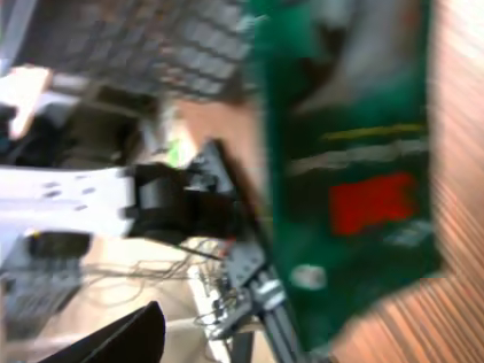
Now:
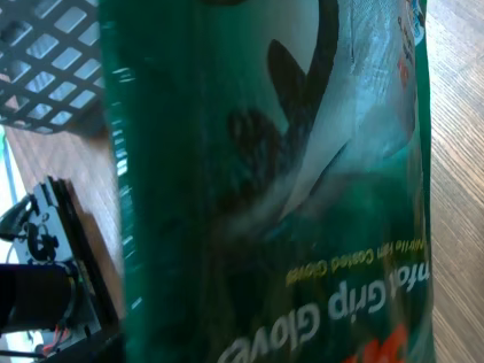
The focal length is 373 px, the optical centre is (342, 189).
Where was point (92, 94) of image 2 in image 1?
[232, 66]
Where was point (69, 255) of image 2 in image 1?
[229, 188]
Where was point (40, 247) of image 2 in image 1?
[212, 183]
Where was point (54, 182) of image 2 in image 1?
[215, 140]
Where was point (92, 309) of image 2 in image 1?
[246, 224]
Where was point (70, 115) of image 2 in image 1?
[219, 85]
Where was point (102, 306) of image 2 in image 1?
[253, 221]
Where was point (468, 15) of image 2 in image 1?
out of view
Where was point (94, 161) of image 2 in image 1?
[238, 121]
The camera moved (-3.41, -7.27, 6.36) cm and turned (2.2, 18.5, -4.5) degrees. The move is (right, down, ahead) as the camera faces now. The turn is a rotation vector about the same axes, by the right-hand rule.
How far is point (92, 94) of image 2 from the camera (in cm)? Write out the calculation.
In image 1: (232, 66)
Lens distortion: small
With the camera's turn undone = (232, 66) rotated by (-2.2, -18.5, 4.5) degrees = (96, 49)
Shift in y = 49 - 94 = -45 px
Pixels from centre = 49 - 189 = -140 px
Depth = (focal length * move down - pixels from centre * move ahead) / shift = (373 * (-7.27) - (-140) * 6.36) / (-45) = (-2711.71 - (-890.4)) / (-45) = -1821.31 / (-45) = 40.5 cm
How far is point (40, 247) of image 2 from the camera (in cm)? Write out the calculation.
In image 1: (212, 183)
Lens distortion: small
With the camera's turn undone = (212, 183) rotated by (-2.2, -18.5, 4.5) degrees = (54, 180)
Shift in y = 180 - 247 = -67 px
Pixels from centre = 180 - 189 = -9 px
Depth = (focal length * move down - pixels from centre * move ahead) / shift = (373 * (-7.27) - (-9) * 6.36) / (-67) = (-2711.71 - (-57.24)) / (-67) = -2654.47 / (-67) = 39.6 cm
